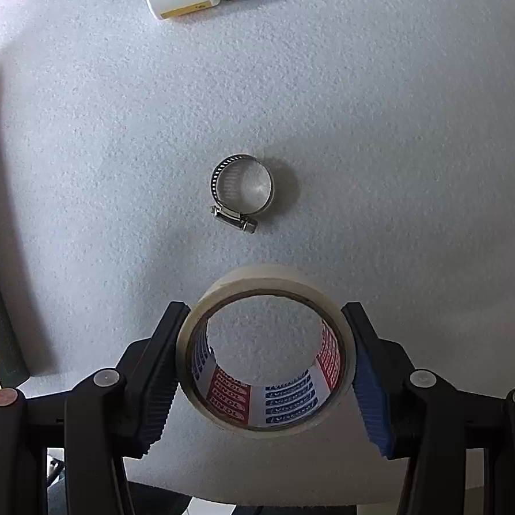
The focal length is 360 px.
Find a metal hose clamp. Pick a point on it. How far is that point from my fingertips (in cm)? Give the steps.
Where the fingertips would meet: pixel (268, 316), depth ≈ 12.9 cm
Metal hose clamp: pixel (241, 190), depth ≈ 22.7 cm
Forward = object depth − fingertip depth = 22.7 − 12.9 = 9.8 cm
Right of the fingertips ≈ -1.6 cm
Down from the fingertips ≈ -5.5 cm
Straight-line distance = √(forward² + right² + down²) = √(9.8² + (-1.6)² + (-5.5)²) = 11.4 cm
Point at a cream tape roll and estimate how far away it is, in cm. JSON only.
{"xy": [266, 354], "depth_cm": 23.1}
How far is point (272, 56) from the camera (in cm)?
22.5
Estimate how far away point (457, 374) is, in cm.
22.1
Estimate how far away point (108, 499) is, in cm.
4.1
